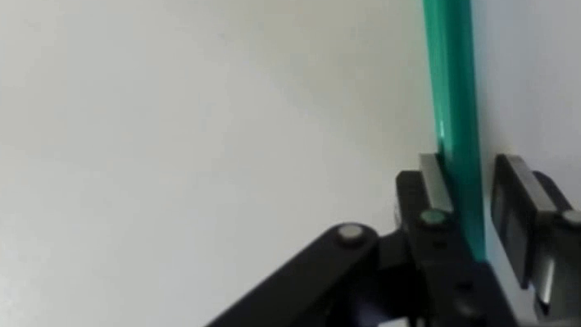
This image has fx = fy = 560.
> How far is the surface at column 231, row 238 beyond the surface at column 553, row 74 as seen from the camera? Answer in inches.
2.0
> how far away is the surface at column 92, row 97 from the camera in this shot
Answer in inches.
7.2
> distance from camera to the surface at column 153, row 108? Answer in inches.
7.1
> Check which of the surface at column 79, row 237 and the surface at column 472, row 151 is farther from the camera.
surface at column 79, row 237
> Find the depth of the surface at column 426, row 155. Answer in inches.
6.3
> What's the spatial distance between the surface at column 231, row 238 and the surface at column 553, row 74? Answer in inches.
4.6
